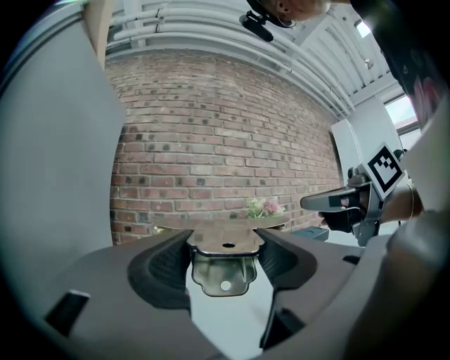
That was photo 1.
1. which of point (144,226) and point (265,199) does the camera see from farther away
point (265,199)
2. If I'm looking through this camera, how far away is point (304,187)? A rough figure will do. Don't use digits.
seventy-seven centimetres
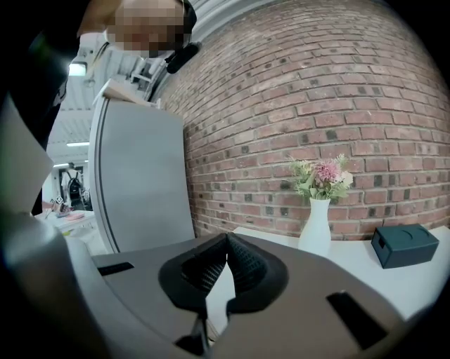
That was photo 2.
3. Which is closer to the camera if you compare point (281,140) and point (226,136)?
point (281,140)
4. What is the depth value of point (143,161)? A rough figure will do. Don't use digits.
fifty centimetres
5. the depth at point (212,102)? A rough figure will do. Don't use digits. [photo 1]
sixty-three centimetres
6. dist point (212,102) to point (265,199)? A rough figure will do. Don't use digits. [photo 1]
seventy-four centimetres
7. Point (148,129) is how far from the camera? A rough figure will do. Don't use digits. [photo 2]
fifty-one centimetres
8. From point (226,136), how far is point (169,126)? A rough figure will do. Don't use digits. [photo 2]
forty centimetres
